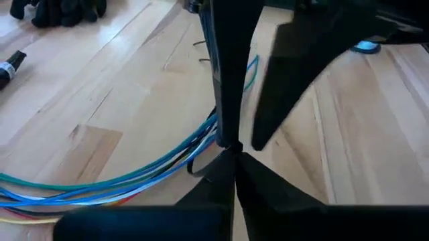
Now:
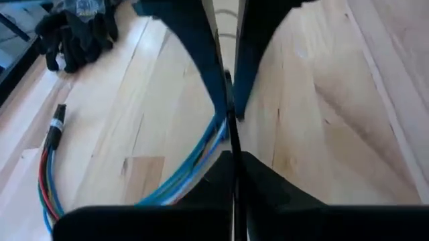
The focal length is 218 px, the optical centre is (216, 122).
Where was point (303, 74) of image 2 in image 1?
hidden
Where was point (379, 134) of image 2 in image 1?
[311, 160]
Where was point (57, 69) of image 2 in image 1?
[20, 19]
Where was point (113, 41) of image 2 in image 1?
[98, 16]
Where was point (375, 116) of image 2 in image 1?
[311, 147]
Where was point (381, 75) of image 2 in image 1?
[321, 120]
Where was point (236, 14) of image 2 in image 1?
hidden
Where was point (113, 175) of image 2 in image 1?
[59, 137]
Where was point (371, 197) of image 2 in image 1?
hidden
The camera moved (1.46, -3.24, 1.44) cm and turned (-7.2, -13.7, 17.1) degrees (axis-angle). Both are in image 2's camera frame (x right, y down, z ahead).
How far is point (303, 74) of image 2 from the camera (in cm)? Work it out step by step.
In image 1: hidden, so can't triangulate
Estimated depth ≈ 21.9 cm
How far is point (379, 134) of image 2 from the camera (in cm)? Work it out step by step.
In image 1: (311, 160)
Lens distortion: small
With the camera's turn undone = (311, 160) rotated by (7.2, 13.7, -17.1) degrees = (384, 94)
Disparity in y = 94 − 134 = -40 px
Pixels from centre = 94 − 122 = -28 px
Depth = (focal length × move down − pixels from centre × move ahead) ÷ disparity = (218 × (-3.24) − (-28) × 1.44) ÷ (-40) = (-706.32 − (-40.32)) ÷ (-40) = -666 ÷ (-40) = 16.6 cm
